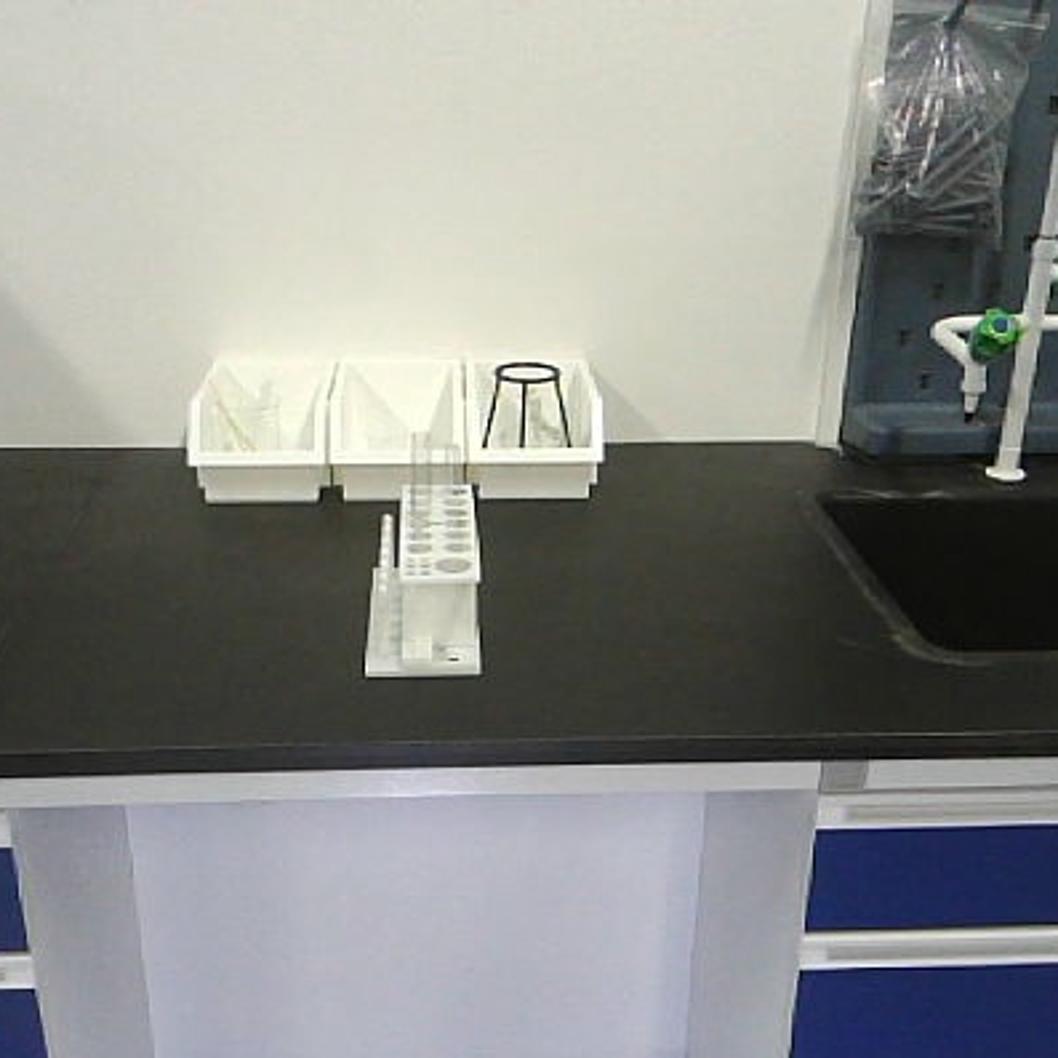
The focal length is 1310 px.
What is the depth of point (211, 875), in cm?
151.6
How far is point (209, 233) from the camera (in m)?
1.59
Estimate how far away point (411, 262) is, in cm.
160.7
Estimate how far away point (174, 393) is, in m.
1.65
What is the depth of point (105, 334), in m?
1.64
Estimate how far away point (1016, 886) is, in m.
1.15
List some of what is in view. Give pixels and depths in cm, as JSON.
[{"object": "white test tube rack", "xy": [422, 614], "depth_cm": 114.9}, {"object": "clear glass beaker", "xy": [259, 398], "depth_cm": 163.2}, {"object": "white gooseneck lab faucet", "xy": [1011, 337], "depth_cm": 150.3}, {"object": "clear bag of black pegs", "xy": [942, 97], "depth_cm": 151.0}, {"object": "black metal tripod stand", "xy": [552, 377], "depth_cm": 164.1}, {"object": "grey pegboard drying rack", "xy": [1056, 326], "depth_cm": 154.4}]
